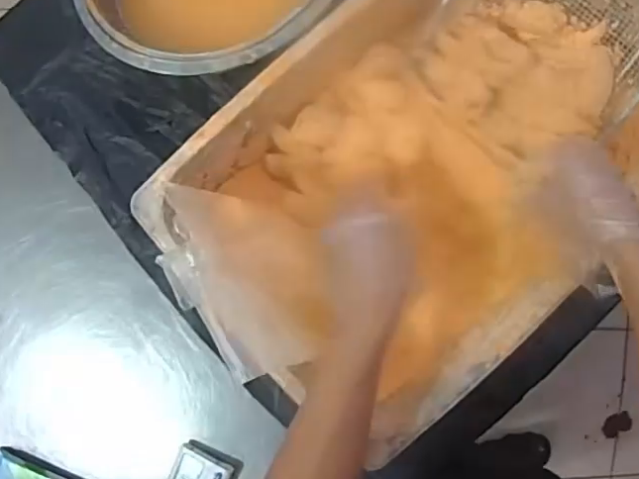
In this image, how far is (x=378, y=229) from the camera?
1.648 feet

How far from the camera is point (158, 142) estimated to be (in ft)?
2.25

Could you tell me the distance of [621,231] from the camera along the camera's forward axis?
405mm

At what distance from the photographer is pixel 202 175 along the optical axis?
1.912 feet

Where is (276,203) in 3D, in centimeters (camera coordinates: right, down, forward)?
(-4.4, -3.7, 63.2)

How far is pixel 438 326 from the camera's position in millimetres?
640

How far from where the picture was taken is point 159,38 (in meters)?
0.66

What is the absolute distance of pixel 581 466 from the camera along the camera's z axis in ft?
4.46

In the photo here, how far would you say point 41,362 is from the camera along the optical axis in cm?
70.0

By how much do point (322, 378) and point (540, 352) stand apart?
0.987 feet

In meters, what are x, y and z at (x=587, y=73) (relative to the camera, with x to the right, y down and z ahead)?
(0.268, -0.167, 0.555)

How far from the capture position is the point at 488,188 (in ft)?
2.10

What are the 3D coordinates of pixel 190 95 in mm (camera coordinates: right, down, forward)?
(-154, -169, 698)

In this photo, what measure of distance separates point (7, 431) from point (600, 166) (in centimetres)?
74.2
